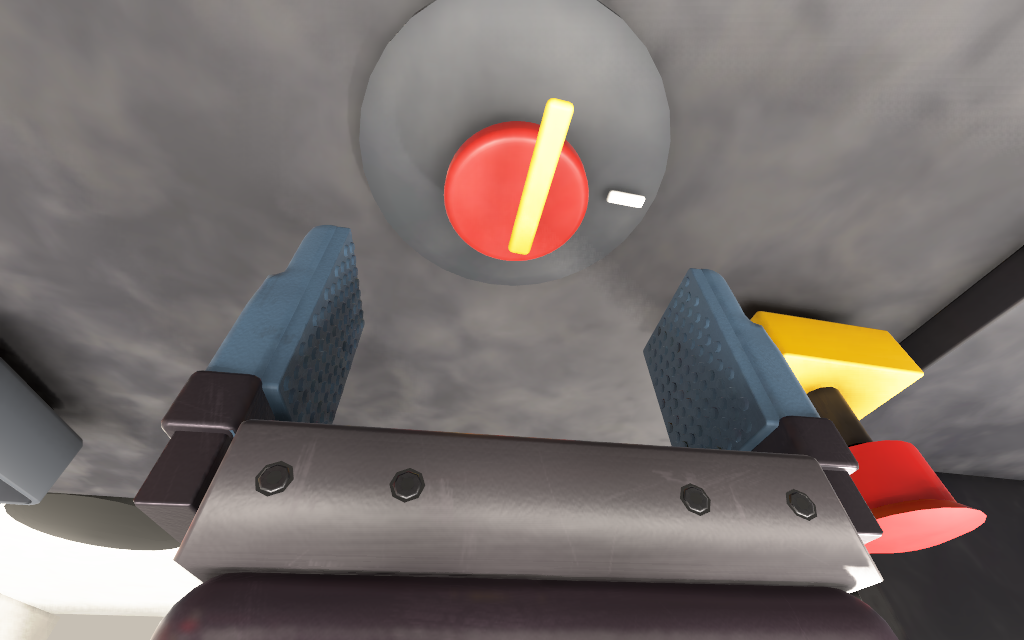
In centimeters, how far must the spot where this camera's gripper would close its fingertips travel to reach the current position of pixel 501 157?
6.2

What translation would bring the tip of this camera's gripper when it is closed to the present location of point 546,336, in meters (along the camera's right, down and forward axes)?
(0.022, 0.018, 0.158)

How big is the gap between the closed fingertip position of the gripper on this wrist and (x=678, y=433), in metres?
0.061

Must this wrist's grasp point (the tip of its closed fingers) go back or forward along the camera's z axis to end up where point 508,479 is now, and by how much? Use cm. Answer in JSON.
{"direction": "back", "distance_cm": 6.9}

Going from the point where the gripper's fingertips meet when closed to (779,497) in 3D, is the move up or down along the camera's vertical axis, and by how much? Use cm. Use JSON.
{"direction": "down", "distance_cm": 3.5}

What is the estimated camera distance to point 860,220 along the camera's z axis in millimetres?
227

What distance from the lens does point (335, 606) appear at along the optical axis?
4.9 centimetres

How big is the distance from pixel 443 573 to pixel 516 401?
292mm

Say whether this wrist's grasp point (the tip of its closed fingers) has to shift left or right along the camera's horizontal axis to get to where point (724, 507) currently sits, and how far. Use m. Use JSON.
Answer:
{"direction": "right", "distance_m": 0.031}

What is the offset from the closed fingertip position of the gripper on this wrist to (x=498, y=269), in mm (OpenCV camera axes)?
(-9, -21, 102)

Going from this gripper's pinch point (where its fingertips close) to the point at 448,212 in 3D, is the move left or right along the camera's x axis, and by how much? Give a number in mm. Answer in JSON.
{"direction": "left", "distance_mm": 28}

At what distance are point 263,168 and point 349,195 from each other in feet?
0.131

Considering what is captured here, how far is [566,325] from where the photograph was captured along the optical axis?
28.2 cm

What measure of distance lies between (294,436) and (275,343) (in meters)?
0.026

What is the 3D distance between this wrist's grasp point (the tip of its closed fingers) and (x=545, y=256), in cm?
10.1

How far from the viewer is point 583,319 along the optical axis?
278 mm

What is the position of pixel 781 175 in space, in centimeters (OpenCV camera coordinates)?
(13.2, -7.1, 20.9)

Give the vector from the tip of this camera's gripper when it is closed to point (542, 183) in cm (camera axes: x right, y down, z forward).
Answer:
(0.8, -3.5, 0.0)

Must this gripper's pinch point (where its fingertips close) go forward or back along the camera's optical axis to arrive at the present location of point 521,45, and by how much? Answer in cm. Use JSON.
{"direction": "forward", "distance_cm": 2.7}

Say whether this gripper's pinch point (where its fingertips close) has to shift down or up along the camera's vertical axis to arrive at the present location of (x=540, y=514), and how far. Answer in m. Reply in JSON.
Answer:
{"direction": "down", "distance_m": 0.034}
